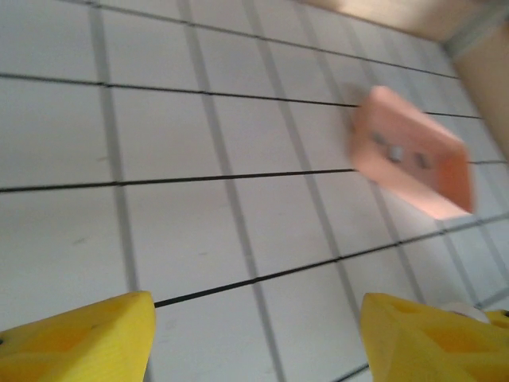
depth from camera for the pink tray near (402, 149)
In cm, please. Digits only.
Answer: 46
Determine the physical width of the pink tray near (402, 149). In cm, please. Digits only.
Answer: 19
